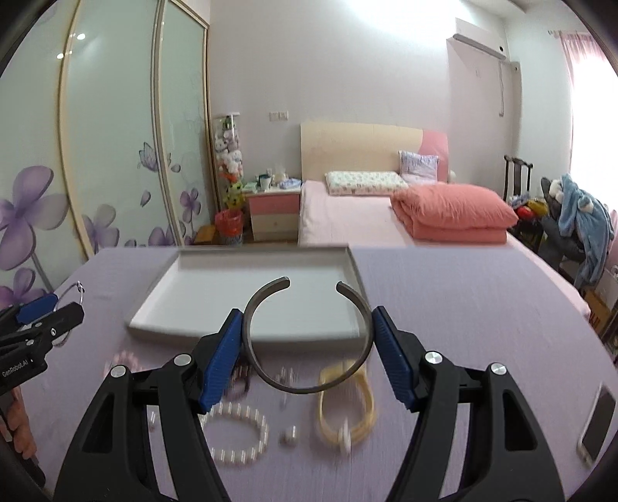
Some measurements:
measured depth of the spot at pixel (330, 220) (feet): 5
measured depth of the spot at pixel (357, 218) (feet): 5
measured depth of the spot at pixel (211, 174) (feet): 7
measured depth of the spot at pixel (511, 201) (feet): 5
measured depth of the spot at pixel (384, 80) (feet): 6
